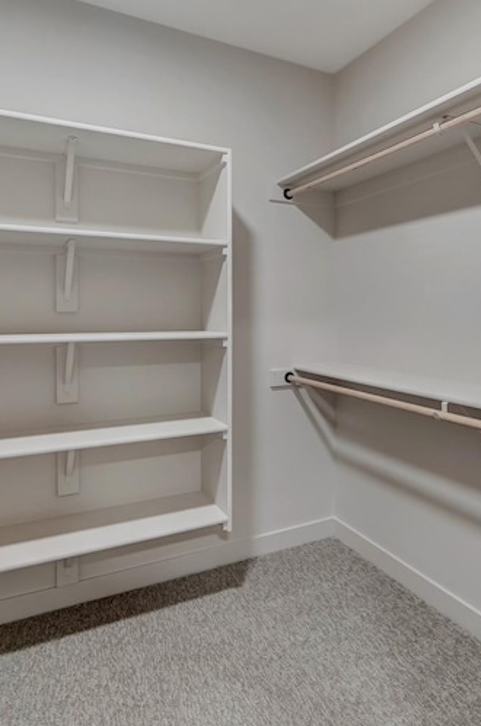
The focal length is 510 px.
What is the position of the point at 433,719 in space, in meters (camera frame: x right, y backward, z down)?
(0.59, -1.53, 1.05)

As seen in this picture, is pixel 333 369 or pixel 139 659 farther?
pixel 333 369

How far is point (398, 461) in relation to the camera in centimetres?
225

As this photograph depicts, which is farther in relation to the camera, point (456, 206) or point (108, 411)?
point (108, 411)

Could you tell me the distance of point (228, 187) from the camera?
2026 millimetres

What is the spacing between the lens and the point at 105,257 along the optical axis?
7.36 feet

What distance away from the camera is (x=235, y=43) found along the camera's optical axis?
231 cm

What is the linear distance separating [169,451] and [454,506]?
126cm

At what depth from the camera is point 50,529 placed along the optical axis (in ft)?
7.06

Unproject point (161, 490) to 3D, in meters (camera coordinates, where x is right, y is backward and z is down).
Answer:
(-0.33, -2.44, 0.56)

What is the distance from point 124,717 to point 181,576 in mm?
798

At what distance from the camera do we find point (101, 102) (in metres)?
2.16

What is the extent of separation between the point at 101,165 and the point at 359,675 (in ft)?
7.10

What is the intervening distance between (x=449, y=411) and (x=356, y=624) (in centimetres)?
91

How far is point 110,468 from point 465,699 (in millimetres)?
1581

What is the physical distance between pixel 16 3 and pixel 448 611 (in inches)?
115

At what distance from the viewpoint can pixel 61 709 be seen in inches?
69.0

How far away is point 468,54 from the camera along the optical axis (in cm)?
173

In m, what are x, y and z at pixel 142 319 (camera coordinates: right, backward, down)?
(-0.41, -2.33, -0.21)

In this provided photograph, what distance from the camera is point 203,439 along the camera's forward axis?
243 cm
